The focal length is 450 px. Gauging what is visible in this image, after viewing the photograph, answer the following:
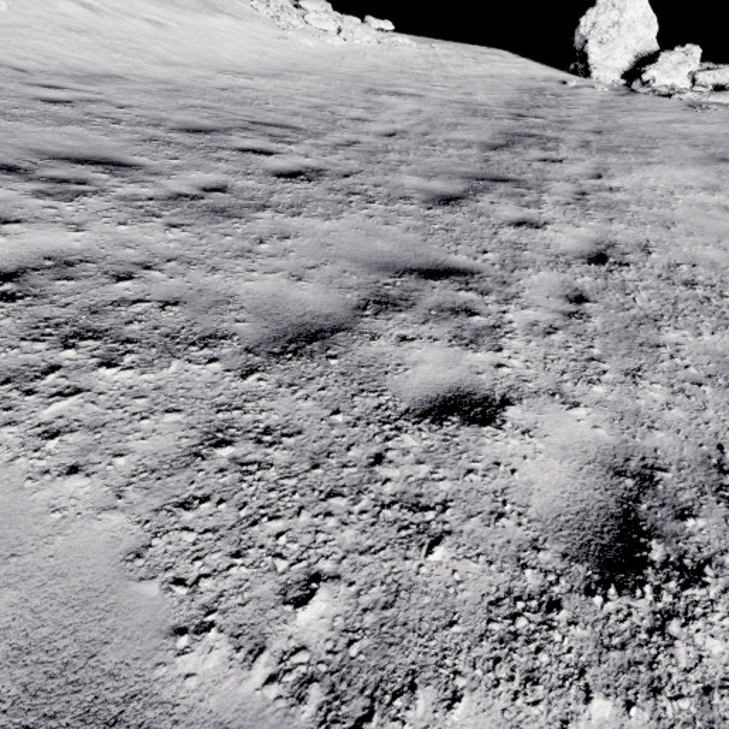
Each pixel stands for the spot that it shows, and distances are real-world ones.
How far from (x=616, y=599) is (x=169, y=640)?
176 cm

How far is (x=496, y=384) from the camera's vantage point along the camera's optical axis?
3000mm

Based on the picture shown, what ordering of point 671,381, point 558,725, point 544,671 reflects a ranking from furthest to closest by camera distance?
point 671,381 > point 544,671 > point 558,725

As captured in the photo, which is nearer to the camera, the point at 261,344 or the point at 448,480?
the point at 448,480

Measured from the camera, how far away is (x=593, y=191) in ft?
25.1

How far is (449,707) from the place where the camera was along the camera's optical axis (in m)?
1.50

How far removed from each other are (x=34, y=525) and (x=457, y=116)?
41.1 ft

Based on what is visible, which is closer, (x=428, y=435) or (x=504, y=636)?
(x=504, y=636)

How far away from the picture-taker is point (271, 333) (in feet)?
10.0

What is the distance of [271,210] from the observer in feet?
16.5

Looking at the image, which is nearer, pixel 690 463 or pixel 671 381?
pixel 690 463

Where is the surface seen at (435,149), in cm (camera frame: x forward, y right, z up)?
(891, 139, 425)

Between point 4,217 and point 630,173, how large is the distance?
32.1ft

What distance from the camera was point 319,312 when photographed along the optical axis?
339cm

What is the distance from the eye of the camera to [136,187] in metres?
4.81

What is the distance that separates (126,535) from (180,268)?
94.0 inches

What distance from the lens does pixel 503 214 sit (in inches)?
241

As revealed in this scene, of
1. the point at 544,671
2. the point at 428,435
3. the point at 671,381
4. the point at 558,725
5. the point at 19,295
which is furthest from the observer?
the point at 671,381

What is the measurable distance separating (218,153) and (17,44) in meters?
6.74

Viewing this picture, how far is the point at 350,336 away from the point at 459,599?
1851 millimetres

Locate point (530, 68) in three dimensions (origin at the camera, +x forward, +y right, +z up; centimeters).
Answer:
(1788, 656, 1174)

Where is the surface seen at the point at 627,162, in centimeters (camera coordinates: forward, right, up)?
(932, 543, 419)

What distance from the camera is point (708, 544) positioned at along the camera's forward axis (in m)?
2.20
